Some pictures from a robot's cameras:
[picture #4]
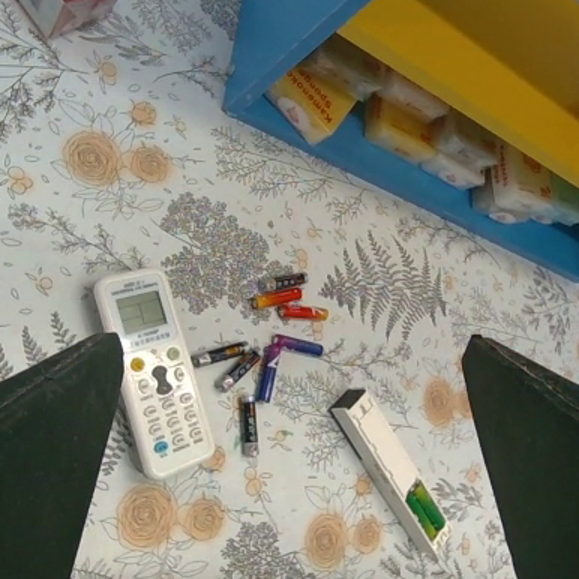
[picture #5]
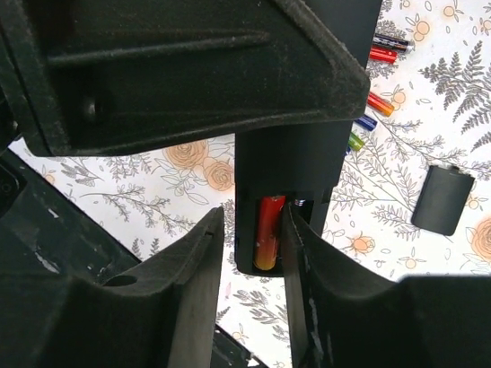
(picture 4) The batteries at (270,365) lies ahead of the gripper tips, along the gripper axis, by 0.149 metres.
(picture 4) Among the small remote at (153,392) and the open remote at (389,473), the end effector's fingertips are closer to the small remote.
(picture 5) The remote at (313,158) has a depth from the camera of 0.117 metres.
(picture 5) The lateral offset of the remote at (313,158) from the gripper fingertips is 0.021 metres right.
